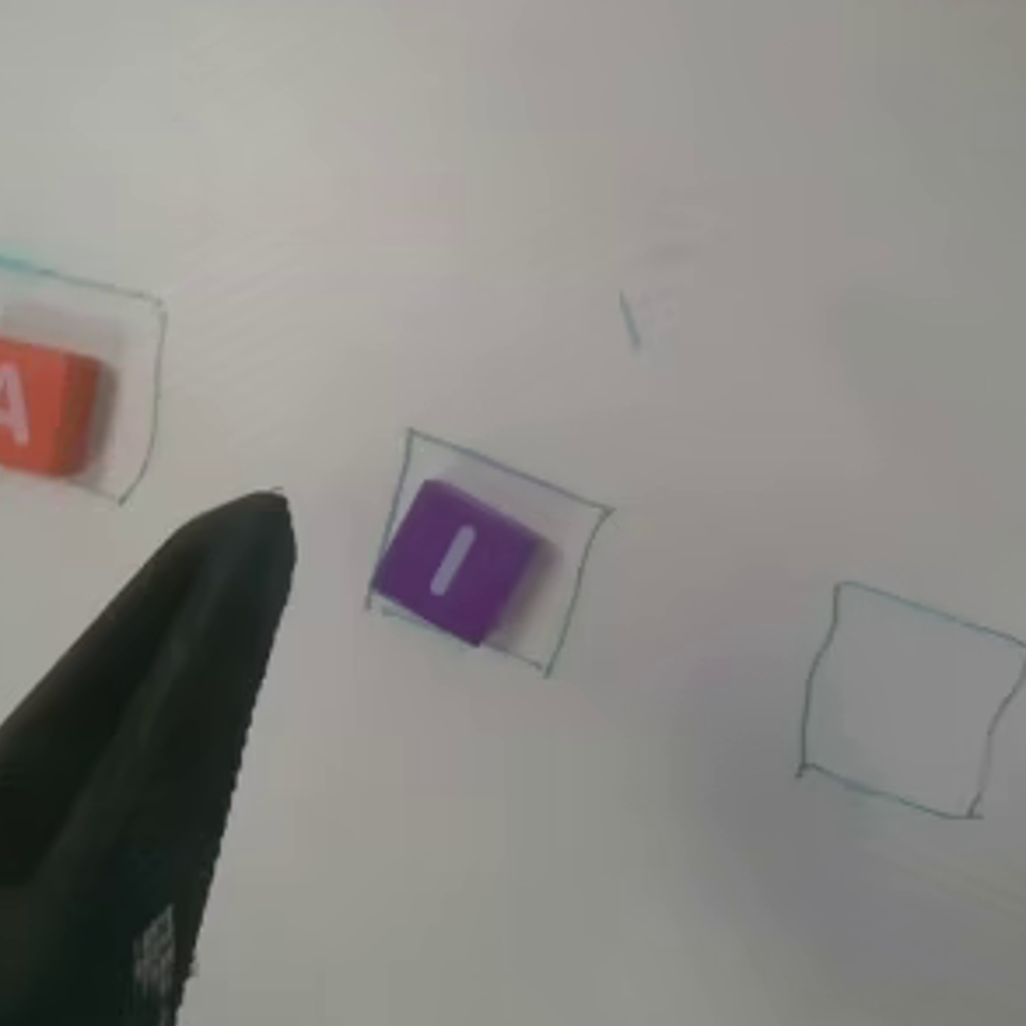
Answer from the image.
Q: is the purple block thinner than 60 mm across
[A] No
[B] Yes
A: [B] Yes
